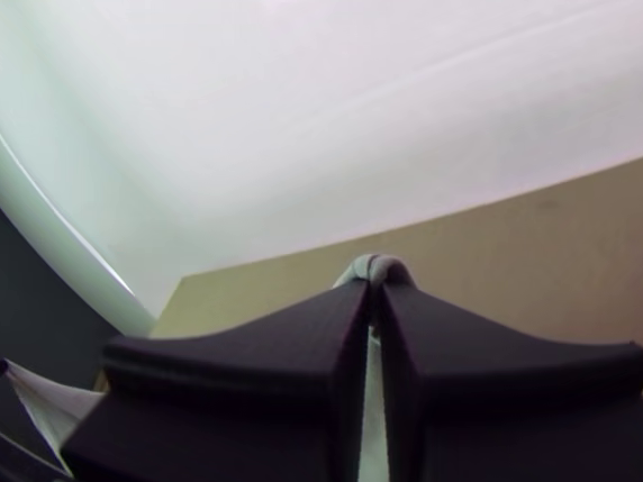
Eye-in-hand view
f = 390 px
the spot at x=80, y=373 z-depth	147.8 centimeters
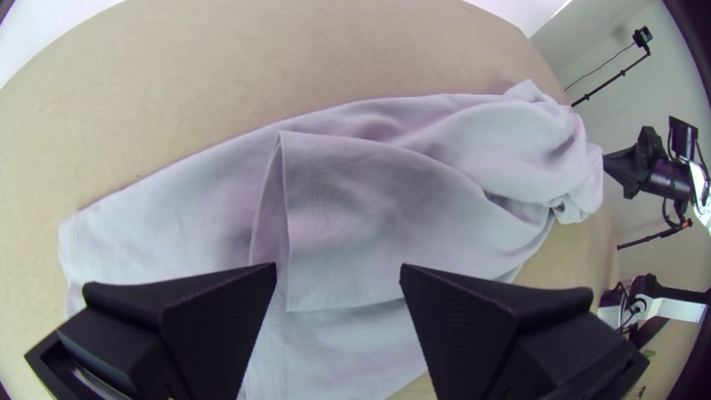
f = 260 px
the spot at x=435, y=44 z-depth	23.8 centimeters
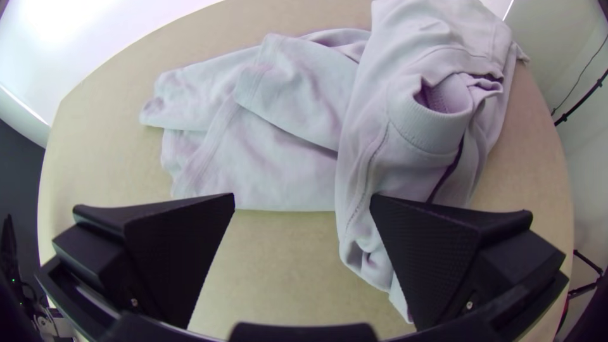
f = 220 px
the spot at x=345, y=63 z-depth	17.1 centimeters
